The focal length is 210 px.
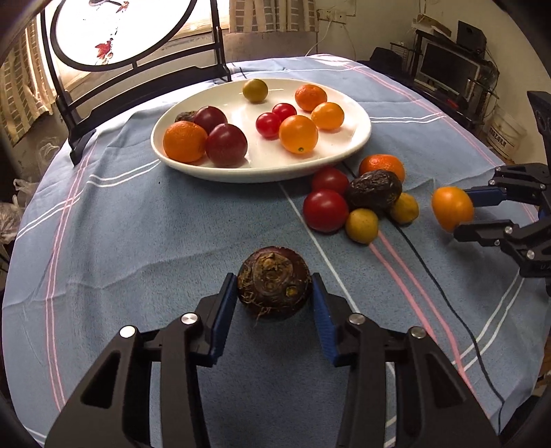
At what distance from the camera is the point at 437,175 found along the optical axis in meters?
0.195

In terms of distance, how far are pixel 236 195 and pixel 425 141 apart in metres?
0.289

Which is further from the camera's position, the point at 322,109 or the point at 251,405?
the point at 322,109

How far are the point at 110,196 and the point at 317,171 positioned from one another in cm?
22.0

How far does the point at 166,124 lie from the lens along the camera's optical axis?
218 millimetres

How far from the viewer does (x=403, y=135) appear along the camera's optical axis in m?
0.245

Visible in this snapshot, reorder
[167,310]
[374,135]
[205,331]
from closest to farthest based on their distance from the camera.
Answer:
1. [205,331]
2. [167,310]
3. [374,135]

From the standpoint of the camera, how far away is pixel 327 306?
0.287 ft

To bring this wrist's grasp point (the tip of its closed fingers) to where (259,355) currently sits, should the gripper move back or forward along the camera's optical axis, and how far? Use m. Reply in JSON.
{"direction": "back", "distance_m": 0.025}

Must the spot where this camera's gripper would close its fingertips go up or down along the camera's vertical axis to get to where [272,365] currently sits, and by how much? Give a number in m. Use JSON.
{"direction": "down", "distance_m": 0.044}

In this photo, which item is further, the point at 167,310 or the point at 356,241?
the point at 356,241

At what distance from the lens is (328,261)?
5.54 inches

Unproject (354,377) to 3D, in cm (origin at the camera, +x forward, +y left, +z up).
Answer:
(5.2, -2.6, -4.9)

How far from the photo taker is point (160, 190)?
18.3cm

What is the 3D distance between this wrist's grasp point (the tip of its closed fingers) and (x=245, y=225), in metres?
0.050

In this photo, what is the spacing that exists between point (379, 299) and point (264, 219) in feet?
0.338

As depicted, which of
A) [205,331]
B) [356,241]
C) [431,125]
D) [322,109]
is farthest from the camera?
[431,125]

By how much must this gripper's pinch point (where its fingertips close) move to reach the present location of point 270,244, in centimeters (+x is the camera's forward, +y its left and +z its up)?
(1.9, 0.1, 2.2)

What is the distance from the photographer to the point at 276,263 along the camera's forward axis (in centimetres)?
11.0

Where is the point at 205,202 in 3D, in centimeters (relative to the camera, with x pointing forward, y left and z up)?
(17.4, 5.8, 2.1)

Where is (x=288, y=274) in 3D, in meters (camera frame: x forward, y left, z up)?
(0.108, -0.008, -0.025)

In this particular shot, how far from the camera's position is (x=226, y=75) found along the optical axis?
1.054ft

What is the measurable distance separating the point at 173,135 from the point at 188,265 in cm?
11.8

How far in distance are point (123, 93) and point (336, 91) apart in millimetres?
396

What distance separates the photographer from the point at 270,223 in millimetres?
161

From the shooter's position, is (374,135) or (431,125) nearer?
(374,135)

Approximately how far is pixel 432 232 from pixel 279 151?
16.7 cm
